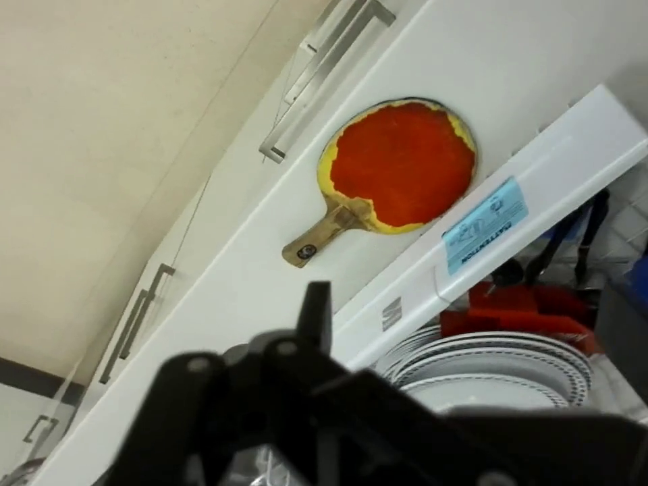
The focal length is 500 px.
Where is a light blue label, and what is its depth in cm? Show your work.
Position in the image: (484, 226)
Edge pixels: (445, 258), (522, 192)
Span in pixels = sqrt((522 - 445)^2 + (258 - 192)^2) = 101 px
Real span: about 10.5 cm
Depth = focal length * real span / span in pixels = 500 * 10.5 / 101 = 52.0 cm
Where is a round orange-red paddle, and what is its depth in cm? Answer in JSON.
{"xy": [405, 165], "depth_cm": 51.8}
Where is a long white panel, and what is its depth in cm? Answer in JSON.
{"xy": [572, 148], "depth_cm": 44.3}
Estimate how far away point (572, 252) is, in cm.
62.2
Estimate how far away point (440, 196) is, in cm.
55.4
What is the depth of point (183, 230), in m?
1.483
